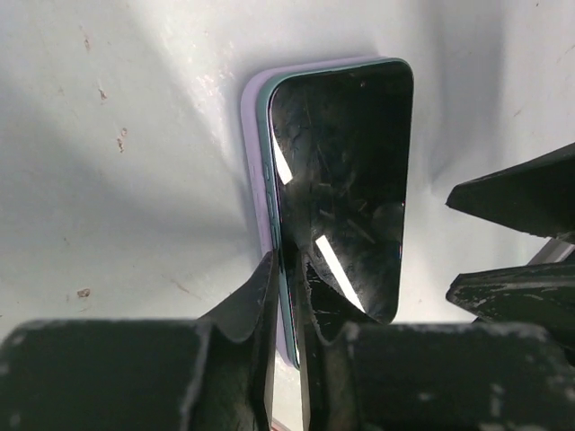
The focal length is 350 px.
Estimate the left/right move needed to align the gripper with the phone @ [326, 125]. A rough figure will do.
15 mm right
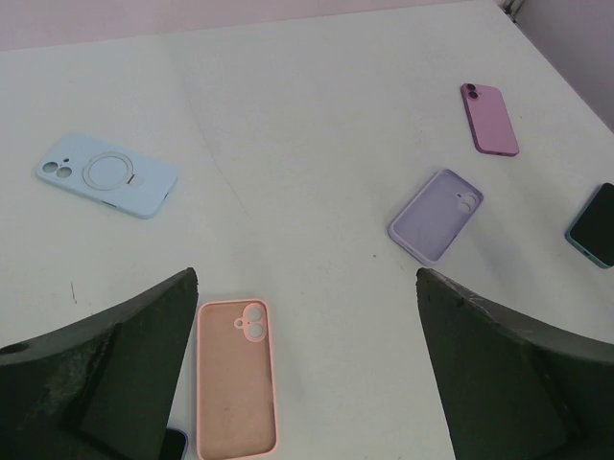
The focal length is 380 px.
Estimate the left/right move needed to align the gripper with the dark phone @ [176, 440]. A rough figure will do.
120 mm left
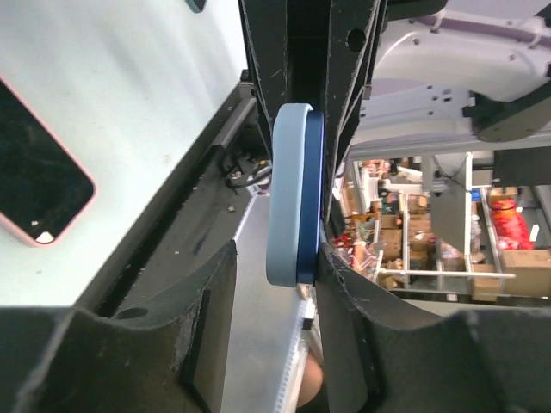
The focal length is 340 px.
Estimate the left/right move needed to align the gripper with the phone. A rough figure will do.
181 mm left
